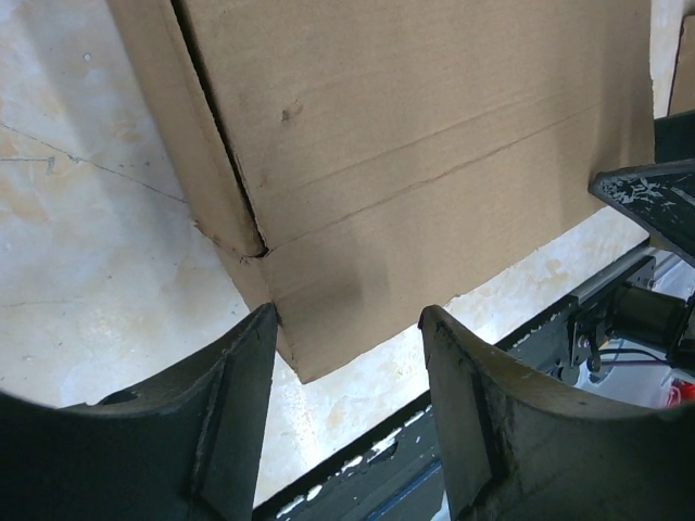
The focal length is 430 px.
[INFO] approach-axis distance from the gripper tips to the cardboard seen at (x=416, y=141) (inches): 1.9
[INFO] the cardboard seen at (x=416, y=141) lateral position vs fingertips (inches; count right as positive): 0.8
